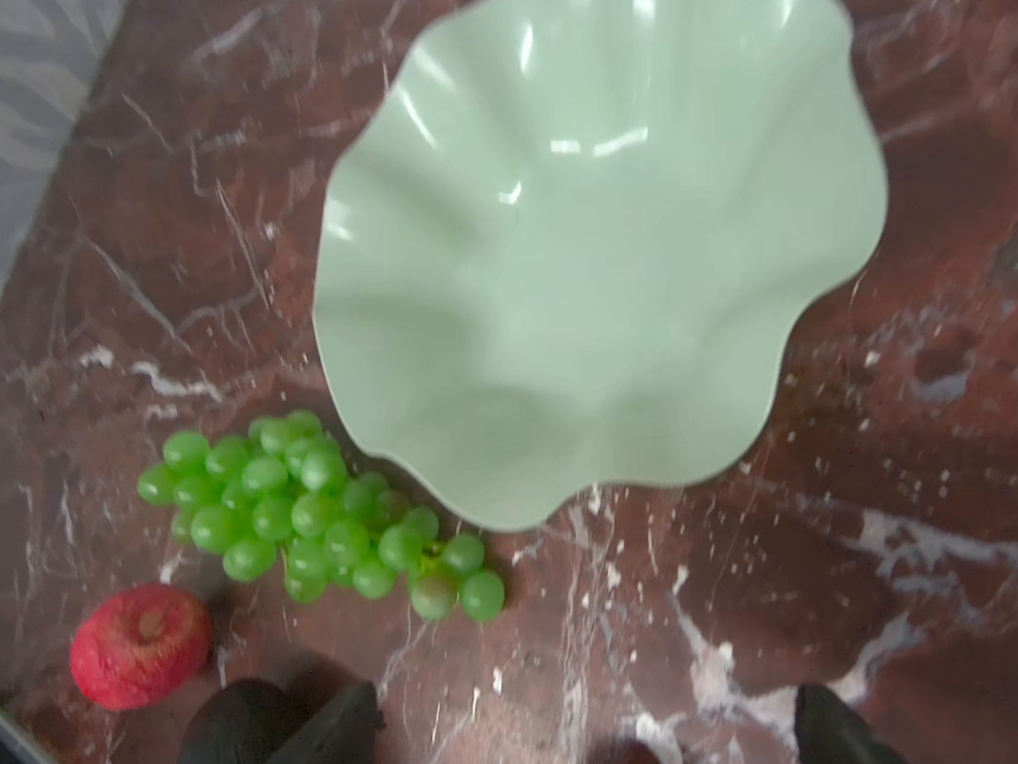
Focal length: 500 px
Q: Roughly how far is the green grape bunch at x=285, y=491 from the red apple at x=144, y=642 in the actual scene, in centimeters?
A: 10.8cm
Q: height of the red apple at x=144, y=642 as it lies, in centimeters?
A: 5.4cm
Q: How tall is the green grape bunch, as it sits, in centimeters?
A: 6.5cm
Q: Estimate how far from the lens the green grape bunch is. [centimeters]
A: 23.5cm
